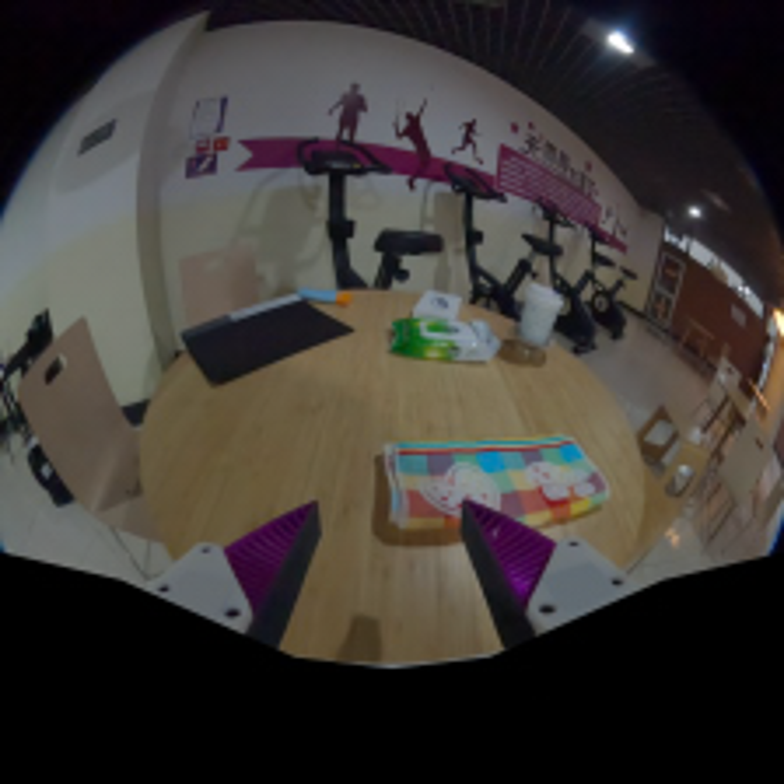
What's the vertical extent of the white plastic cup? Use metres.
0.153
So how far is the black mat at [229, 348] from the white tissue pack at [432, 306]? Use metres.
0.489
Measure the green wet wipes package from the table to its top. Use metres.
0.044
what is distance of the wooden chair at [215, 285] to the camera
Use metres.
1.163
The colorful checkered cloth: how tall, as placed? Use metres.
0.027
